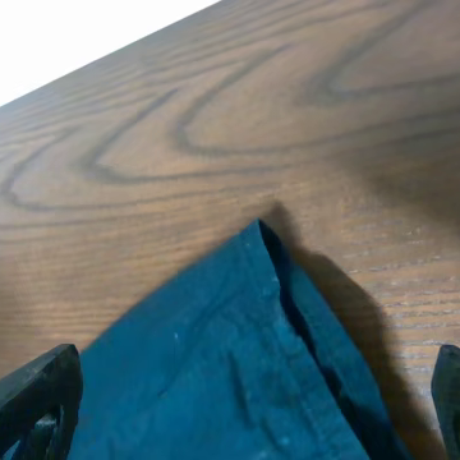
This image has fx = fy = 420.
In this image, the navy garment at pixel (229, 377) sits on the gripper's left.
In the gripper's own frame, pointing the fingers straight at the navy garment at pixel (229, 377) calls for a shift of 0.6 inches left and 4.2 inches down.
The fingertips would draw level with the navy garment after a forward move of 4.3 inches.
